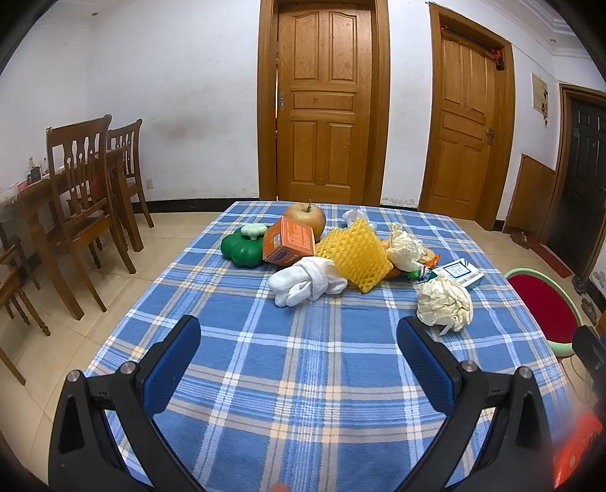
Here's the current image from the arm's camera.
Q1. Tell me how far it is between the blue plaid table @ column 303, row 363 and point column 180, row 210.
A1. 215.2 centimetres

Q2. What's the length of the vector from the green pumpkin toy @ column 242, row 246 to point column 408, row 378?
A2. 25.6 centimetres

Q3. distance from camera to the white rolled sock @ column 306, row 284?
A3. 24.2 centimetres

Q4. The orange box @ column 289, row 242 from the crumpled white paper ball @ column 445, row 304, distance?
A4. 18.7 centimetres

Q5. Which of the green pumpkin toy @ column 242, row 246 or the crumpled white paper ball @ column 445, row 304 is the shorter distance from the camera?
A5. the crumpled white paper ball

